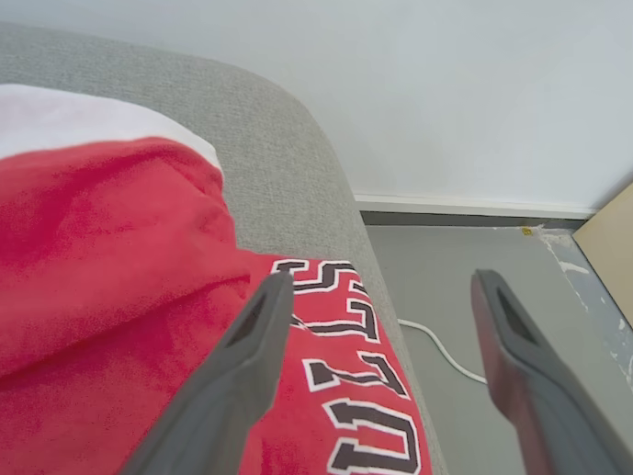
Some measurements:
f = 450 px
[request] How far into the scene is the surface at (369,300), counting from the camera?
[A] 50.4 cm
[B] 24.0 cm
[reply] [B] 24.0 cm
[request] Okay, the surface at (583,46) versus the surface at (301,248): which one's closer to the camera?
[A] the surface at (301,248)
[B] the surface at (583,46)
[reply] [A] the surface at (301,248)
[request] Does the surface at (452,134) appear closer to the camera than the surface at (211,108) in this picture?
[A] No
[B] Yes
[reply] [A] No
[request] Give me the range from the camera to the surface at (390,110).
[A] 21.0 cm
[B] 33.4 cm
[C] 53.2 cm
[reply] [C] 53.2 cm
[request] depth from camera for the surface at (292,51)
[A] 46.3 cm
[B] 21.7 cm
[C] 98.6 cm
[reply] [A] 46.3 cm
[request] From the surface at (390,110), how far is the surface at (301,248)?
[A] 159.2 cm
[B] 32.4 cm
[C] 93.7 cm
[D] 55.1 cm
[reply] [B] 32.4 cm
